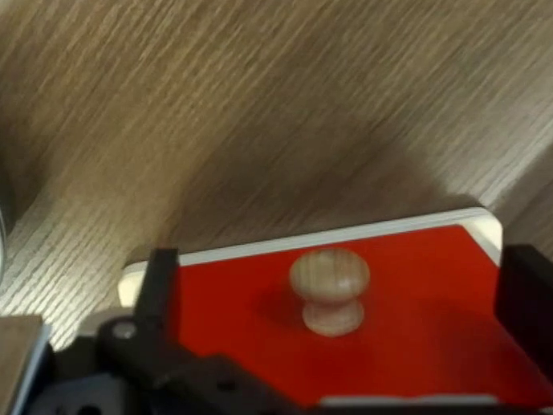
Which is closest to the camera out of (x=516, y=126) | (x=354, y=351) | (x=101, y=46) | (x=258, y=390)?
(x=258, y=390)

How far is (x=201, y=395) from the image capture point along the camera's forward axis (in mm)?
88

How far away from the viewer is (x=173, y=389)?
9.0cm

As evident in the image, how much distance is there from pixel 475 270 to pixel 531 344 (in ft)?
0.167

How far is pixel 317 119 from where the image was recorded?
0.210 meters

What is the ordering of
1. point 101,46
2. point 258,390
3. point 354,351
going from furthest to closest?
point 101,46
point 354,351
point 258,390

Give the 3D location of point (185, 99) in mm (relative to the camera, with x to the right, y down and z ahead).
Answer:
(-32, -38, 204)

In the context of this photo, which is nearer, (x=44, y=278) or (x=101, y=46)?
(x=101, y=46)

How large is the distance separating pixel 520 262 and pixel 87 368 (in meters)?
0.108

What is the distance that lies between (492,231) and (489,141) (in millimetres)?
33

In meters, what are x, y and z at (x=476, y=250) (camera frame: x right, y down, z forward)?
(0.069, 0.015, 0.208)

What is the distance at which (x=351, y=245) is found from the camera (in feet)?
0.714

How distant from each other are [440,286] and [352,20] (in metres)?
0.091

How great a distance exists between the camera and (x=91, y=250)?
0.229 meters

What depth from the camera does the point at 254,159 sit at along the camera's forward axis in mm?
216

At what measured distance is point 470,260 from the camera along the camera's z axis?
202 millimetres

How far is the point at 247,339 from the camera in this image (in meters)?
0.178

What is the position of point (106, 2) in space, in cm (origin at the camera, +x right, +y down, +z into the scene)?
(-5.5, -6.7, 18.9)

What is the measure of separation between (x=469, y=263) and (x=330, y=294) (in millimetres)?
55

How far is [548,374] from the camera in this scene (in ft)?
0.461

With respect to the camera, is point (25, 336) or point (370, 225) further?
point (370, 225)

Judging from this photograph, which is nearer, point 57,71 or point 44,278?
point 57,71
